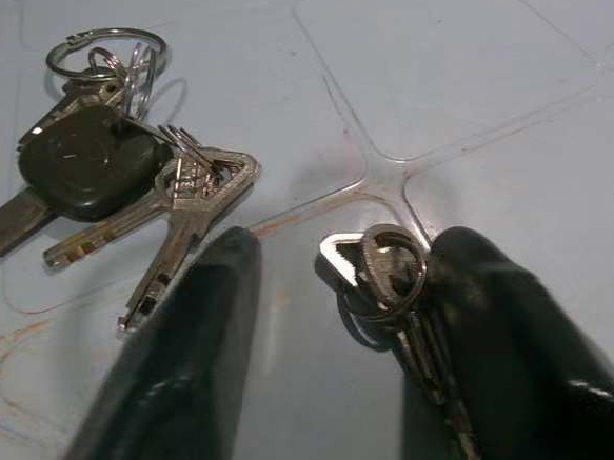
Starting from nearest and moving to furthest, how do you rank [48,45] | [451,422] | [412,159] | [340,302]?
[451,422] < [340,302] < [412,159] < [48,45]

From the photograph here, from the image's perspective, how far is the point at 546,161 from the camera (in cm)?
13.1

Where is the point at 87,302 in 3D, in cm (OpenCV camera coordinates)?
(-5.4, 1.8, 10.6)

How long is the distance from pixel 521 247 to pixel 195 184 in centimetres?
8.9

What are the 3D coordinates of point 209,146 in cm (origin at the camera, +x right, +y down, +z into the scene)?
(-3.0, -2.5, 13.0)

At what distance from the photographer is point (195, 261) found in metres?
0.092

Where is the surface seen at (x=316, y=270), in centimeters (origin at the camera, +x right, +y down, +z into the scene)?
(0.2, 1.0, 11.2)

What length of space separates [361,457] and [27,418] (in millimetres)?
70

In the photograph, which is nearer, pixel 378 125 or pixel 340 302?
pixel 340 302

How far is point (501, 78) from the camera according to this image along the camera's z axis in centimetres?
15.6

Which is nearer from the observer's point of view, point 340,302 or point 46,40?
point 340,302

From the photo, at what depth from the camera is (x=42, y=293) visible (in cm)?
10.7

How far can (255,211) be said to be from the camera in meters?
0.121

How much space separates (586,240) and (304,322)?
78 mm

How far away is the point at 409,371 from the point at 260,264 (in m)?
0.044

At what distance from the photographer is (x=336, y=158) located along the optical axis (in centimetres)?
13.0

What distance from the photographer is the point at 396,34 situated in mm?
171

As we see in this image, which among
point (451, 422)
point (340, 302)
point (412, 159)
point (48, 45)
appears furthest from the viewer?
point (48, 45)

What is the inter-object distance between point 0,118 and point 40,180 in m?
0.043

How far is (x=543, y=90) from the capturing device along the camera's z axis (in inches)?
5.99

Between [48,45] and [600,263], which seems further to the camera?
[48,45]

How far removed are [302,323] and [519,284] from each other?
1.97 inches

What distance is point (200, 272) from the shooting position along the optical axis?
86 mm
